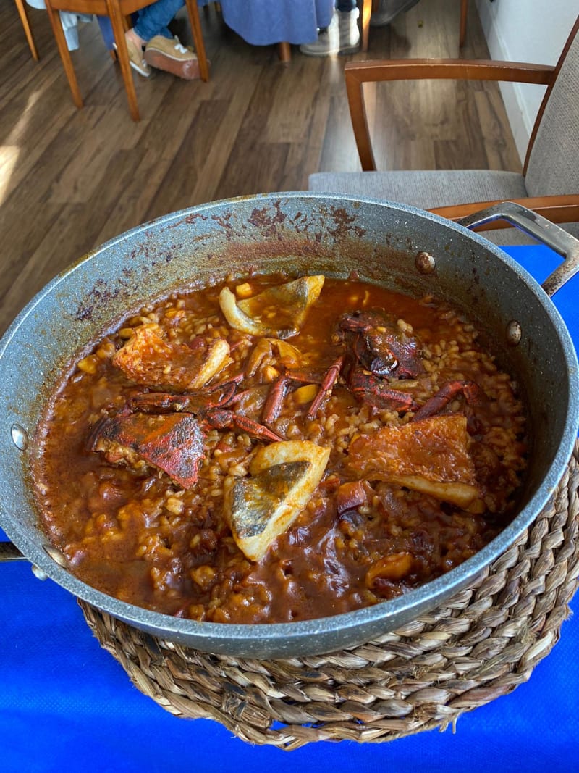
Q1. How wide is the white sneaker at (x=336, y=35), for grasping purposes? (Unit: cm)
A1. roughly 11.8 centimetres

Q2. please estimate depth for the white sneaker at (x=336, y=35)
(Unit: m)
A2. roughly 3.368 metres

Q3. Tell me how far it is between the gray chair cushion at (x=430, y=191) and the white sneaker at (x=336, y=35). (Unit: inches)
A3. roughly 68.3 inches

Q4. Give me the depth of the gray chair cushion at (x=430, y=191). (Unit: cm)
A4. roughly 183.3 centimetres

